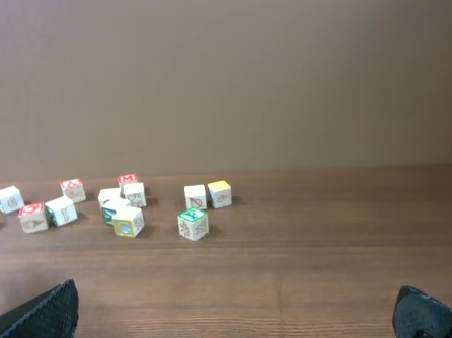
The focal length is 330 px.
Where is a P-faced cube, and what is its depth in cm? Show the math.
Position in the image: (193, 219)
Endpoints: (193, 207), (193, 240)
Size in pixels = 240 − 207 = 33 px
Real size ≈ 4.3 cm
Distance = focal length × real size ÷ size in pixels = 330 × 4.3 ÷ 33 = 43.0 cm
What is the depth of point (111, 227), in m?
0.473
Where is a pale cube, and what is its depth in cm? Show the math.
Position in the image: (128, 218)
Endpoints: (113, 222), (144, 222)
Size in pixels = 144 − 113 = 31 px
Real size ≈ 4.2 cm
Distance = focal length × real size ÷ size in pixels = 330 × 4.2 ÷ 31 = 44.7 cm
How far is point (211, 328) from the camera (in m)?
0.312
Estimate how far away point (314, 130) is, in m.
0.612
